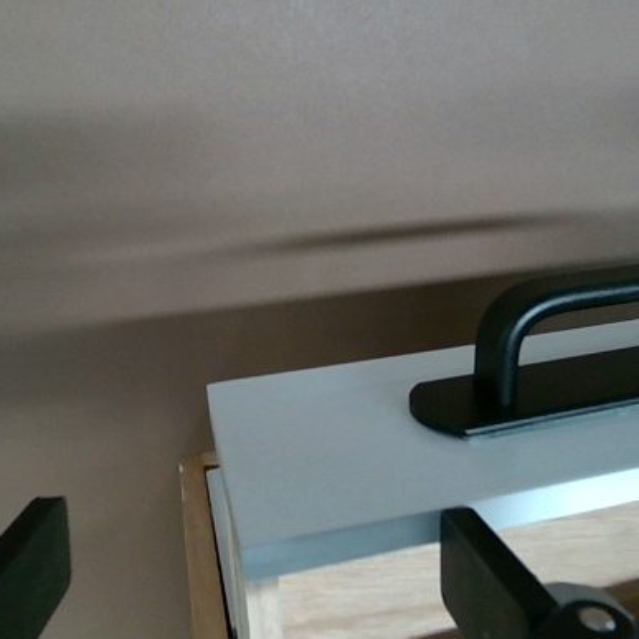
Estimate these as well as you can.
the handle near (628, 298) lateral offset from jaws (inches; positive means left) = -4.2
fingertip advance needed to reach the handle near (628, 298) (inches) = 1.1
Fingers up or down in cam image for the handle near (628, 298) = up
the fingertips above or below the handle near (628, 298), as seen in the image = below
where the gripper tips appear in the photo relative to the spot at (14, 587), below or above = above
